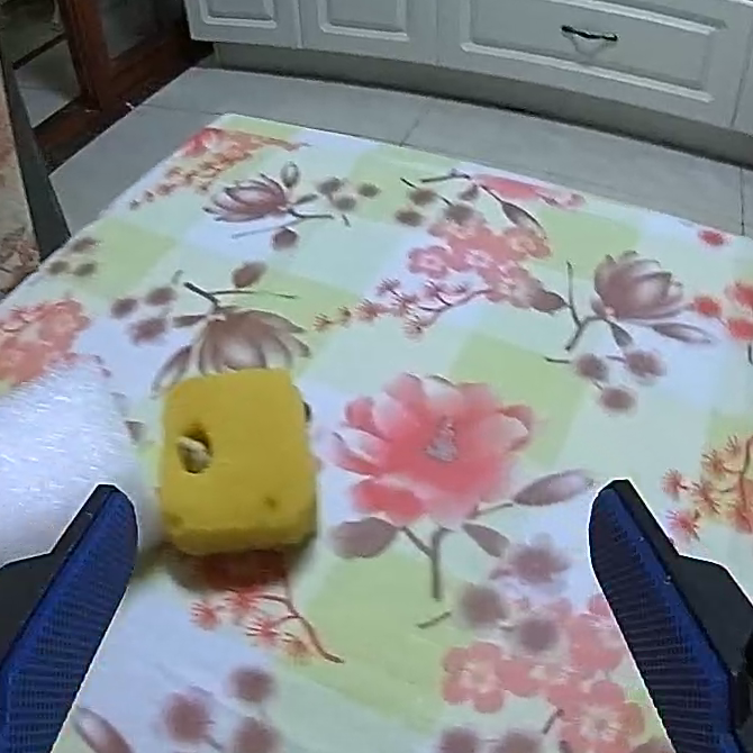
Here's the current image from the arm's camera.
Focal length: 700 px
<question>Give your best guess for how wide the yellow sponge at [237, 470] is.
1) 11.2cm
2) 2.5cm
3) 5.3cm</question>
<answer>3</answer>
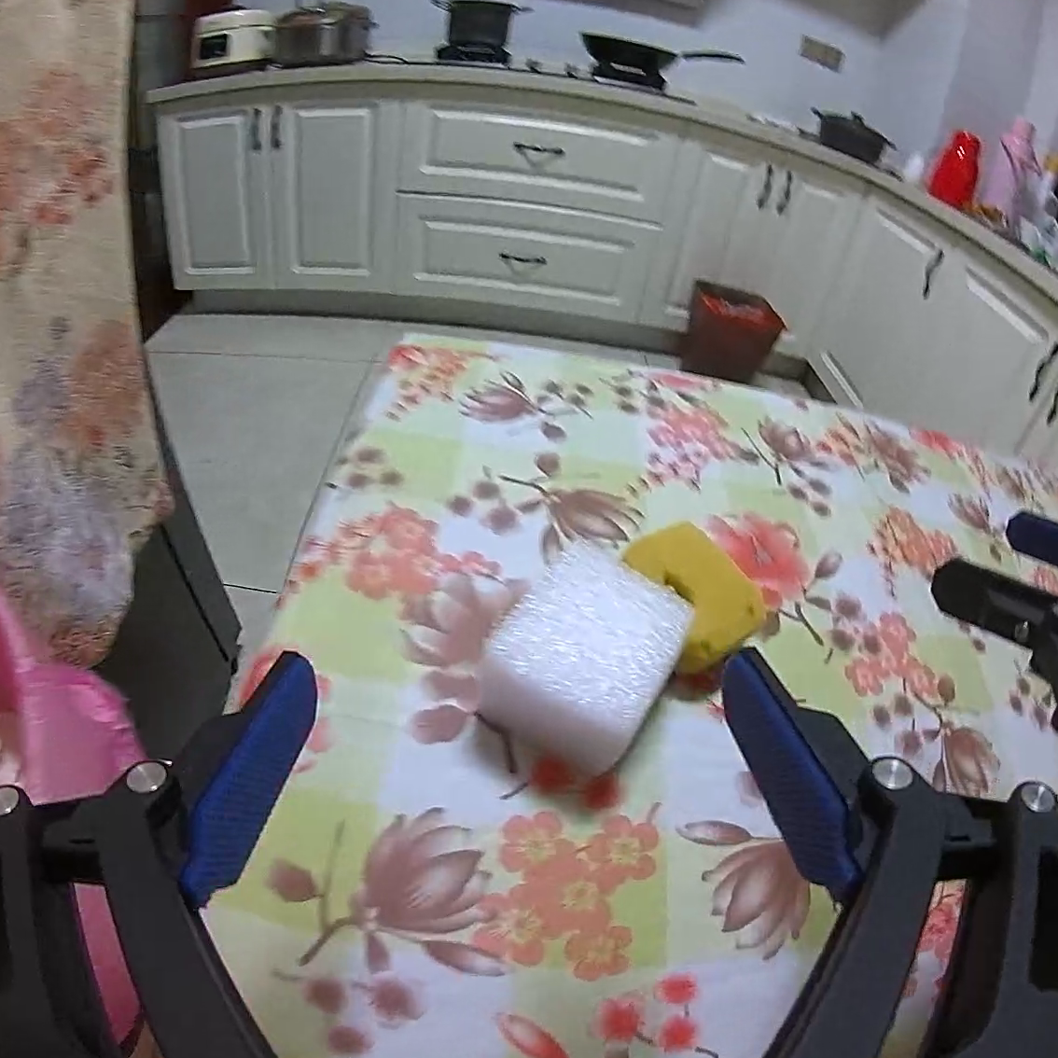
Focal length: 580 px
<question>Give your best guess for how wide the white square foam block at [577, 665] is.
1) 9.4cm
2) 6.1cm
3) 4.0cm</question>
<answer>2</answer>
